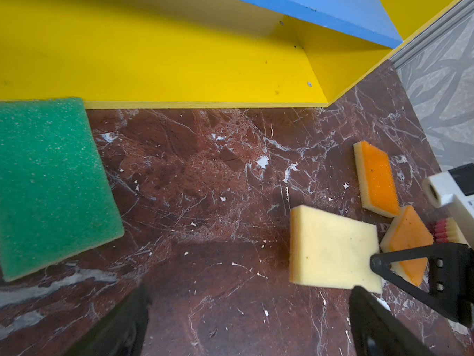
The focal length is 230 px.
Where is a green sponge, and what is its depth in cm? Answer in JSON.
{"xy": [41, 182], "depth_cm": 16.7}
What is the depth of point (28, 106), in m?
0.18
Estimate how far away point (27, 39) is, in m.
0.20
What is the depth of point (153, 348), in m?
0.18
